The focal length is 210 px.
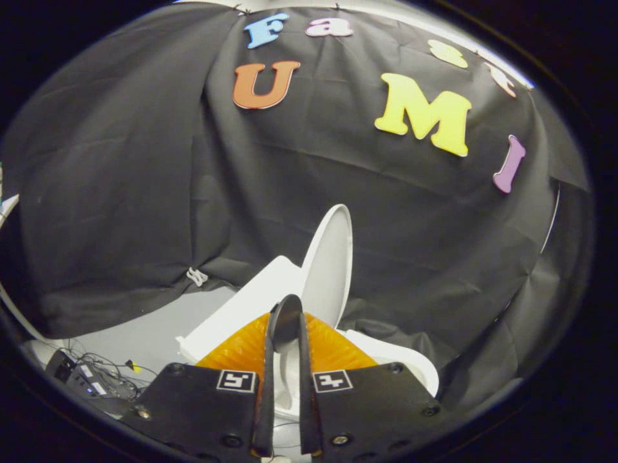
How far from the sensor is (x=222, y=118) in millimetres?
866

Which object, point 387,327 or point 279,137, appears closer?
point 279,137

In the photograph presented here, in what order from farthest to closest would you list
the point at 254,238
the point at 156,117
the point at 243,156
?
the point at 254,238
the point at 243,156
the point at 156,117

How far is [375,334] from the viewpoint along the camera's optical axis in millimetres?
1110

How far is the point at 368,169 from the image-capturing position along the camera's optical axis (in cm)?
81.9

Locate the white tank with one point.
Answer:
(248, 302)

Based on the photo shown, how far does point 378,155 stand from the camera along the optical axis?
0.77 meters

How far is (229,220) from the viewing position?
125.1cm

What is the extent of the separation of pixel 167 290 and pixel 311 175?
125.8cm

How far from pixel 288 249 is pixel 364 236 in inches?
17.02

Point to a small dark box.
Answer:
(84,379)

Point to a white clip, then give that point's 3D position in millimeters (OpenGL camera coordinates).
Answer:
(196, 276), at (-816, -383, -1326)

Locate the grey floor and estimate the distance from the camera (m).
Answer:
(149, 331), 0.772 m

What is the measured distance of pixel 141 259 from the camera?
0.94 metres

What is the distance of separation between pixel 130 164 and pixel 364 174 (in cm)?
108.9

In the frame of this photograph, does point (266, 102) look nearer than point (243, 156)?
Yes

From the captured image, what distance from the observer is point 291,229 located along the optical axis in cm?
109.3

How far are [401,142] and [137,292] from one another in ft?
5.79

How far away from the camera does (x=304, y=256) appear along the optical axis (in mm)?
1135

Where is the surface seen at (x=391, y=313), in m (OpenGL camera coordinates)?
(0.510, -0.559, -1.087)

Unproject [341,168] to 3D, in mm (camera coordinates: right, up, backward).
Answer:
(146, 312, -861)
